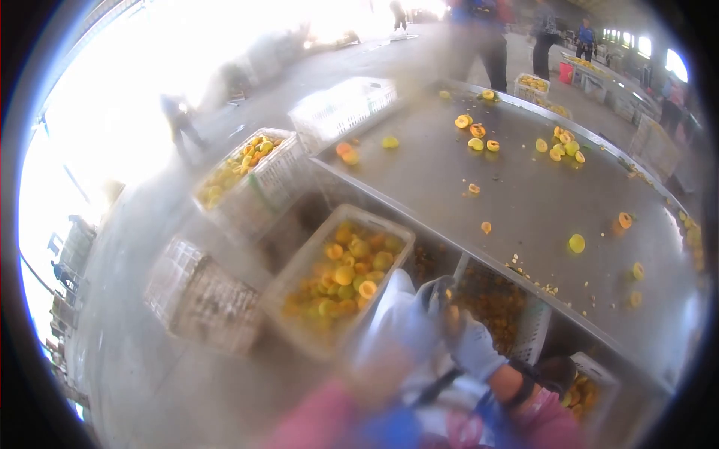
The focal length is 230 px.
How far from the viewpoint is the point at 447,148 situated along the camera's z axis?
849 millimetres

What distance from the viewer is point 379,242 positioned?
86.8 centimetres

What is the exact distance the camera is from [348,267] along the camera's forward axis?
2.477 ft

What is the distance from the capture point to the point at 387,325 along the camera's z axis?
464mm

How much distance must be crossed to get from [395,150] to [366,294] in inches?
22.02

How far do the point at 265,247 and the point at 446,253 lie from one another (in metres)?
0.875

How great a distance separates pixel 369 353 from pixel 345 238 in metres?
0.483

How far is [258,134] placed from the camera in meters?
1.043

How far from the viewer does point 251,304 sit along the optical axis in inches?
34.97

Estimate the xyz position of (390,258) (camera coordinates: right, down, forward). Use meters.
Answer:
(0.072, 0.124, 0.799)

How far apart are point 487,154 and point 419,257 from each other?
1.752 feet

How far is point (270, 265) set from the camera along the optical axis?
117.1cm

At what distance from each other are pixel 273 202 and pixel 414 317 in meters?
0.826

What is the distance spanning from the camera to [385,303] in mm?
521

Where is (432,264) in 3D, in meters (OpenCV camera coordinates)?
(0.280, 0.186, 0.986)

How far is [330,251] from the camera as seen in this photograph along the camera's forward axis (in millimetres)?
862

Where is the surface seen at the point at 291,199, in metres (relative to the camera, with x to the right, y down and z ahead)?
(-0.360, -0.108, 1.012)

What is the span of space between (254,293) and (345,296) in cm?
46.7
